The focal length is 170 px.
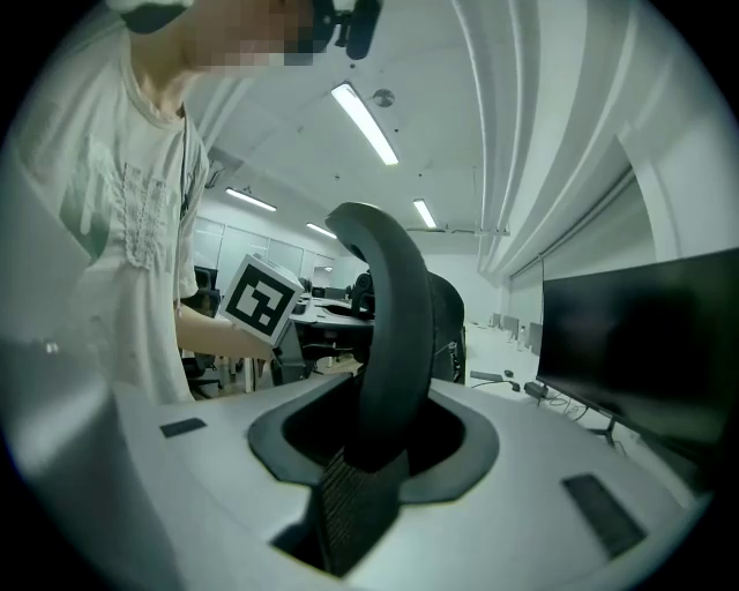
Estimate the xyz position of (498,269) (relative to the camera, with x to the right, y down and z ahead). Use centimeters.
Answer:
(262.3, -47.0, 321.2)

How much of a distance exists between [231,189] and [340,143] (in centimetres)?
214.3

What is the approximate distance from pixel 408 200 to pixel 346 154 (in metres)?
1.712

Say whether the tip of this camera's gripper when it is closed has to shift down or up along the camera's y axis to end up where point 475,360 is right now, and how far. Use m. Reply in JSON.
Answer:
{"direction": "down", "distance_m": 0.401}

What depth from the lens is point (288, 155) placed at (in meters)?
2.399

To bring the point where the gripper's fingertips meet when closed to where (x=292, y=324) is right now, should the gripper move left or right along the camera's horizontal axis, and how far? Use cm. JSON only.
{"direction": "left", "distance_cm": 7.0}

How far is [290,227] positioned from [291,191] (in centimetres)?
97.7

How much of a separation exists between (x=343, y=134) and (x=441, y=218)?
3.064 meters

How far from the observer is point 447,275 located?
14.351ft

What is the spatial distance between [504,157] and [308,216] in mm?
4760

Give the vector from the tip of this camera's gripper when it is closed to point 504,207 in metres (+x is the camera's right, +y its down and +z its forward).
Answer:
(1.178, -0.815, 1.157)

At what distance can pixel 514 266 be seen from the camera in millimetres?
2403

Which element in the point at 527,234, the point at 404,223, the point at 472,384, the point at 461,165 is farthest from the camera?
the point at 404,223

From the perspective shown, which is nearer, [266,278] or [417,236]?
[266,278]

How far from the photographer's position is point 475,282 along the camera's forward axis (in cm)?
400.6

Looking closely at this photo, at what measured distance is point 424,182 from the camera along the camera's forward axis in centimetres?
285.5

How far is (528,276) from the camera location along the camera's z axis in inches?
78.82

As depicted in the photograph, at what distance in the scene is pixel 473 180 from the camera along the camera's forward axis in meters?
2.333

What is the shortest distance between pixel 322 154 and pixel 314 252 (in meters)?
3.144

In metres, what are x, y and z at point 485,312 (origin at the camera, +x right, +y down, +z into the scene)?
(2.700, 0.496, 3.786)

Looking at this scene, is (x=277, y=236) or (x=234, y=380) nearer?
(x=234, y=380)

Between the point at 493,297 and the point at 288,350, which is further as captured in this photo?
the point at 493,297

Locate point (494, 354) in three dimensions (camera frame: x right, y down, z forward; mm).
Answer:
(902, 472, 1107)

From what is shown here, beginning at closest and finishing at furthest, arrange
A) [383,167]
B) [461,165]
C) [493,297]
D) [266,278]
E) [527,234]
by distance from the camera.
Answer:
[266,278], [527,234], [461,165], [383,167], [493,297]

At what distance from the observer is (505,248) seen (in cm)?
225.3

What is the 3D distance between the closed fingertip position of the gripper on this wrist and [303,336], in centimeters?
8.6

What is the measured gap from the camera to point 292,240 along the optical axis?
14.576 feet
